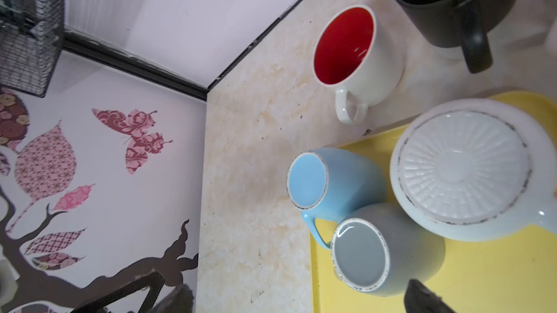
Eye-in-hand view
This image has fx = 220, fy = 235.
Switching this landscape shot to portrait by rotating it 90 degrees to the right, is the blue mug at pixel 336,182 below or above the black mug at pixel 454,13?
Above
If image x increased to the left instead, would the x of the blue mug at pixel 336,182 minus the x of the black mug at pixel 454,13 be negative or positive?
Positive
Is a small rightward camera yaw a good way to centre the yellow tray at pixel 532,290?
Yes
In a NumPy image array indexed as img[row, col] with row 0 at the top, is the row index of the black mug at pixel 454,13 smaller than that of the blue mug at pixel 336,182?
Yes
